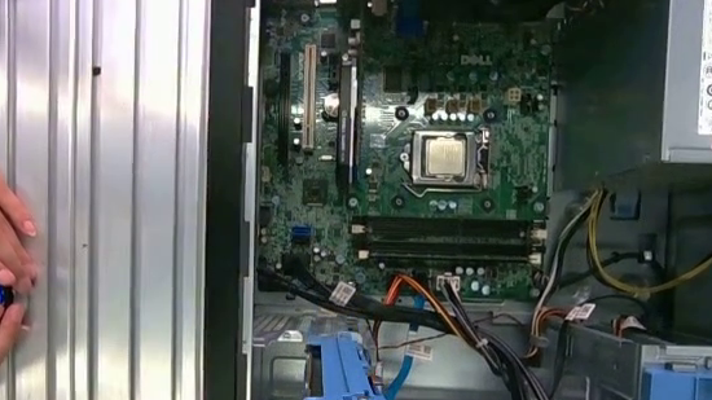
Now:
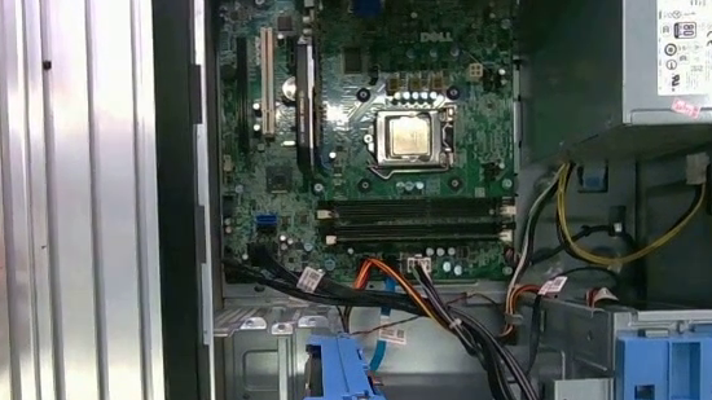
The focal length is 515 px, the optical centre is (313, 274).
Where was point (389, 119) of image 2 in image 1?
[425, 139]
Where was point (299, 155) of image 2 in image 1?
[338, 172]
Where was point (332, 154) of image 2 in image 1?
[368, 170]
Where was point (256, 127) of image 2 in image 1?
[296, 141]
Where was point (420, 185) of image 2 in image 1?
[452, 205]
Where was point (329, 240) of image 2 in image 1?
[362, 254]
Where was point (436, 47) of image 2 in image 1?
[476, 70]
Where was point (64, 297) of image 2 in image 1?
[101, 294]
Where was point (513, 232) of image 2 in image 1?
[542, 255]
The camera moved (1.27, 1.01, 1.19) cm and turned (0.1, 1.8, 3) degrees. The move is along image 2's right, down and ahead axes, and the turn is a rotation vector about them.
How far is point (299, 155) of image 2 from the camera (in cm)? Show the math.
In image 1: (338, 172)
Lens distortion: small
With the camera's turn undone = (338, 172) rotated by (-0.1, -1.8, -3) degrees = (316, 172)
Disparity in x = 316 − 299 = 17 px
Pixels from centre = 316 − 313 = 3 px
Depth = (focal length × move right − pixels from centre × move ahead) ÷ disparity = (515 × 1.27 − 3 × 1.19) ÷ 17 = (654.05 − 3.57) ÷ 17 = 650.48 ÷ 17 = 38.3 cm
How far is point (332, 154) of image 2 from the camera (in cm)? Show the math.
In image 1: (368, 170)
Lens distortion: small
With the camera's turn undone = (368, 170) rotated by (-0.1, -1.8, -3) degrees = (346, 169)
Disparity in y = 169 − 154 = 15 px
Pixels from centre = 169 − 274 = -105 px
Depth = (focal length × move down − pixels from centre × move ahead) ÷ disparity = (515 × 1.01 − (-105) × 1.19) ÷ 15 = (520.15 − (-124.95)) ÷ 15 = 645.1 ÷ 15 = 43.0 cm
